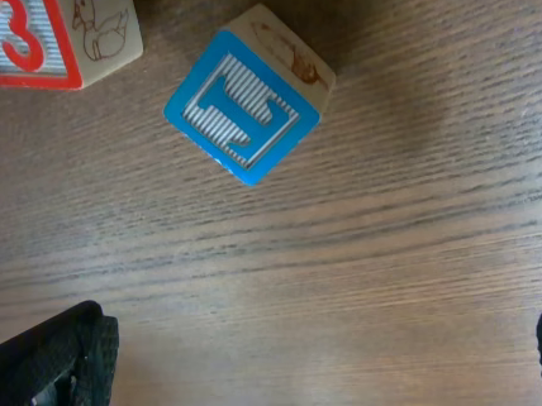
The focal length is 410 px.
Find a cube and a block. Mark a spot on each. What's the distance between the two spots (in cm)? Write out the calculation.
Cube: at (248, 101), depth ~ 9.6 cm
Block: at (42, 6), depth ~ 9.3 cm
Gap across the image ~ 5.2 cm
Depth gap = 9.6 - 9.3 = 0.3 cm
Distance = sqrt(gap across the image**2 + depth gap**2) = sqrt(5.2**2 + 0.3**2) = 5.2 cm
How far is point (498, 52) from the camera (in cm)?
11.0
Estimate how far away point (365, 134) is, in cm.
13.0
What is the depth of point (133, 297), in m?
0.199
